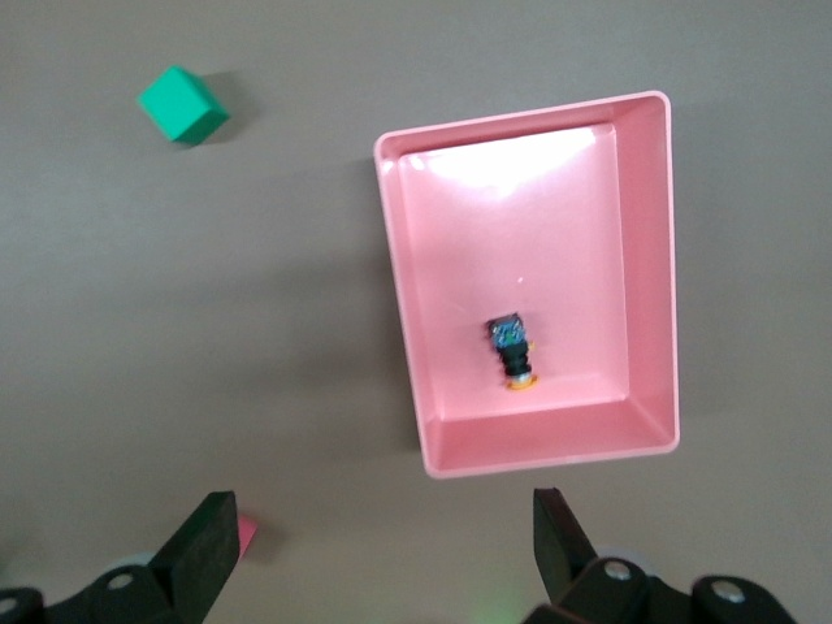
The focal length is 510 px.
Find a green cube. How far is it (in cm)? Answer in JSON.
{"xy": [180, 104], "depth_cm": 45.6}
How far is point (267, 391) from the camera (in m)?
0.581
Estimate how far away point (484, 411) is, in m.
0.576
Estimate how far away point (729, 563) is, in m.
0.611
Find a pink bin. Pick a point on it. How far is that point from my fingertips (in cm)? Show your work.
Where the fingertips would meet: pixel (385, 497), depth ≈ 16.4 cm
Pink bin: pixel (536, 213), depth ≈ 51.7 cm
Forward = object depth − fingertip depth = 51.7 − 16.4 = 35.3 cm
Right of the fingertips ≈ 13.1 cm
Down from the fingertips ≈ -16.3 cm
Total distance = √(forward² + right² + down²) = √(35.3² + 13.1² + (-16.3)²) = 41.0 cm
